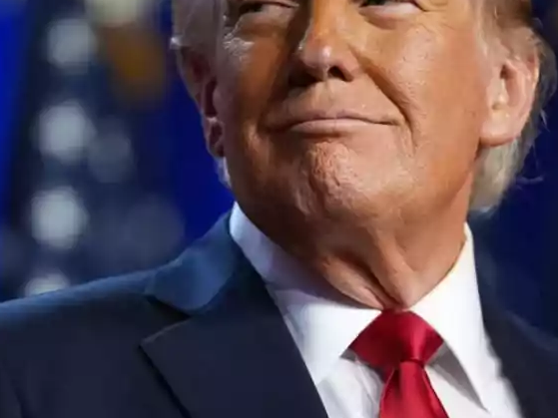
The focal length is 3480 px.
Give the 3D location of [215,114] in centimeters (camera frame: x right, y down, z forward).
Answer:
(-6, -9, 343)

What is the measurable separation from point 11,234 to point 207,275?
10.9 feet

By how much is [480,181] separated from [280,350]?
0.76 m

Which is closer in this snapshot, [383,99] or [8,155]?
[383,99]

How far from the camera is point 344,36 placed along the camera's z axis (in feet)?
10.3

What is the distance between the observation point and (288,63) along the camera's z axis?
10.4 ft

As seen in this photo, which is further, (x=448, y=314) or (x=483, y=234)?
(x=483, y=234)

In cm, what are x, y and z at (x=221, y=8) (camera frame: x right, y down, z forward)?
(-6, -19, 334)

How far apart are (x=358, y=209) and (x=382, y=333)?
0.14 meters

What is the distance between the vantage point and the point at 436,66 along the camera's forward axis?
326 cm

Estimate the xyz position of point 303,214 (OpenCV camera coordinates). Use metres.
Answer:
(0.02, 0.01, 3.14)

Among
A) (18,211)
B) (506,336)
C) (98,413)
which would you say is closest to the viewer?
(98,413)

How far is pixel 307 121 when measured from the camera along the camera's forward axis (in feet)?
10.2

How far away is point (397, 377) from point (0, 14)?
12.0 ft

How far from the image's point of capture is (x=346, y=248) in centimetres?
322

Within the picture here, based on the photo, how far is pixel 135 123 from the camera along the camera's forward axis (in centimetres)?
688

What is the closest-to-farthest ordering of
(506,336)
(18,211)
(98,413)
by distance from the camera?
1. (98,413)
2. (506,336)
3. (18,211)

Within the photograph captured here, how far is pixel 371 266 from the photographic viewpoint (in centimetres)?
324

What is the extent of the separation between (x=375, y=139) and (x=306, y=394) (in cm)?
27

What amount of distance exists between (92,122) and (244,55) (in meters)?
3.54

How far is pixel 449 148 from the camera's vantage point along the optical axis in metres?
3.25

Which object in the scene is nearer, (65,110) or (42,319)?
(42,319)

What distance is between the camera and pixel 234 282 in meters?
3.22
